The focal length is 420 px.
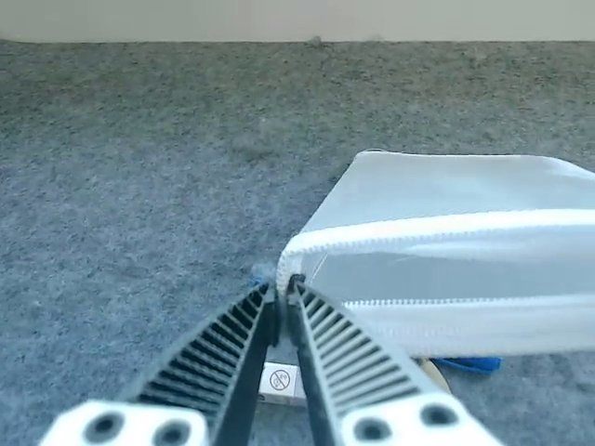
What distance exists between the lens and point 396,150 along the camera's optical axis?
1.104 feet

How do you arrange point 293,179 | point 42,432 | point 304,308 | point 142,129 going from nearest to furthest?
1. point 304,308
2. point 42,432
3. point 293,179
4. point 142,129

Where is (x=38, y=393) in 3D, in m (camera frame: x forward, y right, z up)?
(0.228, -0.141, -0.092)

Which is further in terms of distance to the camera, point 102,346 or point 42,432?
point 102,346

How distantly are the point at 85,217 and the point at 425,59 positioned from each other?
1.127ft

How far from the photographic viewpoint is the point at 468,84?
390 mm

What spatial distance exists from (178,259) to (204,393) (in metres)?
0.200

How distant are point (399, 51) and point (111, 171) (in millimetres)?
303

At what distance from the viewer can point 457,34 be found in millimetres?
438

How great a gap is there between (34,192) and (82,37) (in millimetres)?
257

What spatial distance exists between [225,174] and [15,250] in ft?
0.502

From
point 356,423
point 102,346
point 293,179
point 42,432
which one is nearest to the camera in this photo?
point 356,423

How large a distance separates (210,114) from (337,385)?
32.7 cm

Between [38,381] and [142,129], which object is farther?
[142,129]

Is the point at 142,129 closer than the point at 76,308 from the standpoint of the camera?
No

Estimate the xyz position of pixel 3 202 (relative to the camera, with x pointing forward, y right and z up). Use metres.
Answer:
(0.317, -0.222, 0.016)

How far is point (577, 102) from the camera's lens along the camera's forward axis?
0.368m

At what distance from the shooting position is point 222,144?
348 mm

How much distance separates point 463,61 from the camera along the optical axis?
0.415 metres

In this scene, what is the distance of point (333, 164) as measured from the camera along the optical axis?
32.9 centimetres

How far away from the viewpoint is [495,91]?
38.2cm

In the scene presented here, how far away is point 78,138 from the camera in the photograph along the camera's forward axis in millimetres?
360

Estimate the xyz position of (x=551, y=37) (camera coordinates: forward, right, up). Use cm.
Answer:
(43.5, 26.3, 19.2)
